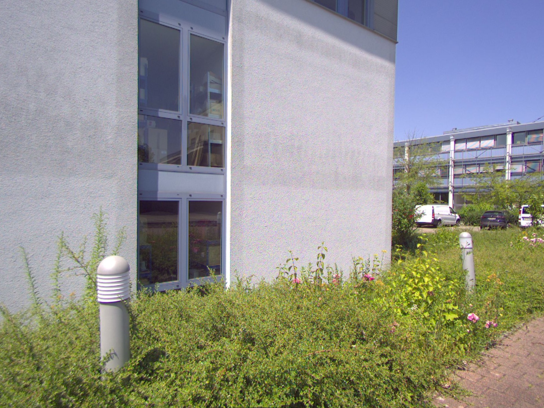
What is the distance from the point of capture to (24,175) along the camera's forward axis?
4939 mm

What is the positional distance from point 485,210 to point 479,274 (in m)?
24.1

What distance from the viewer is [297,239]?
8213 millimetres

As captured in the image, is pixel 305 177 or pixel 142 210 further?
pixel 142 210

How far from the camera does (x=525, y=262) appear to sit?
241 inches

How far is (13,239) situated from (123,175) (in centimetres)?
183

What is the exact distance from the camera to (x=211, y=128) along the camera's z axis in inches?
287

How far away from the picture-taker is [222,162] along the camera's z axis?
7.12m

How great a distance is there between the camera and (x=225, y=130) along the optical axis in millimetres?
7050

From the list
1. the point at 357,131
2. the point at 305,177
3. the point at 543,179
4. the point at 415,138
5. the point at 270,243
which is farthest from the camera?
the point at 415,138

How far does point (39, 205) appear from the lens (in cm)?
506

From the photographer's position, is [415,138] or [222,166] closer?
[222,166]

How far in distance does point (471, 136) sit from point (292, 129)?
41423 millimetres

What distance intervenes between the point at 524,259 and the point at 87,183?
7862mm

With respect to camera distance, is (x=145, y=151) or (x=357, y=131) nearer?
(x=145, y=151)

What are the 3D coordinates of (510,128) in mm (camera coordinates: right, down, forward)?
(26590, -8162, 38126)

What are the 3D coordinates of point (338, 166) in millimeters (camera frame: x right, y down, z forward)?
(1762, -971, 9002)

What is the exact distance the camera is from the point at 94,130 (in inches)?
215

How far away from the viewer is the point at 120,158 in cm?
576

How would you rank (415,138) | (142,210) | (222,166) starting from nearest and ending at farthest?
(222,166)
(142,210)
(415,138)

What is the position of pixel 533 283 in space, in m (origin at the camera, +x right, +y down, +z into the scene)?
(4.11, 1.21, 5.36)

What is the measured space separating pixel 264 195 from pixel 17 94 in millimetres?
4704

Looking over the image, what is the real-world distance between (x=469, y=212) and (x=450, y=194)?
13649 millimetres
